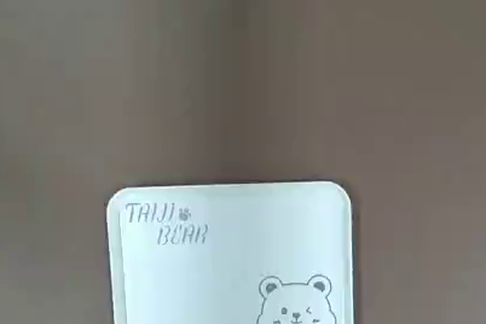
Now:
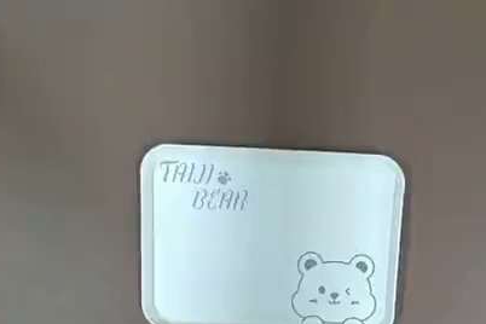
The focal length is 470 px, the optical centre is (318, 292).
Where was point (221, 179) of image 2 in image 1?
[182, 216]
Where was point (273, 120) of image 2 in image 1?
[226, 158]
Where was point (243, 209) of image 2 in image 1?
[204, 242]
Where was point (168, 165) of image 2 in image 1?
[133, 206]
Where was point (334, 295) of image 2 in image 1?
[296, 315]
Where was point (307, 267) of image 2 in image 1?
[268, 291]
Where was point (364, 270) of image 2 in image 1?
[322, 289]
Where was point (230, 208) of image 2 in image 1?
[192, 242]
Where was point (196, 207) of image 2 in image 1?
[161, 243]
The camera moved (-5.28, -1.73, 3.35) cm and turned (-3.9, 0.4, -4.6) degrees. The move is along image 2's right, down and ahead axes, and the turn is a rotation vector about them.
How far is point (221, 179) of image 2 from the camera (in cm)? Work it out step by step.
In image 1: (182, 216)
Lens distortion: small
With the camera's turn undone = (182, 216) rotated by (3.9, -0.4, 4.6) degrees = (184, 172)
Disparity in x = 184 - 221 = -37 px
Pixels from centre = 184 - 318 = -134 px
Depth = (focal length * move right - pixels from centre * move ahead) / disparity = (470 * (-5.28) - (-134) * 3.35) / (-37) = (-2481.6 - (-448.9)) / (-37) = -2032.7 / (-37) = 54.9 cm
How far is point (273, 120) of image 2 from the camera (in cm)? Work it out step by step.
In image 1: (226, 158)
Lens distortion: small
With the camera's turn undone = (226, 158) rotated by (3.9, -0.4, 4.6) degrees = (233, 115)
Disparity in x = 233 - 273 = -40 px
Pixels from centre = 233 - 318 = -85 px
Depth = (focal length * move right - pixels from centre * move ahead) / disparity = (470 * (-5.28) - (-85) * 3.35) / (-40) = (-2481.6 - (-284.75)) / (-40) = -2196.85 / (-40) = 54.9 cm
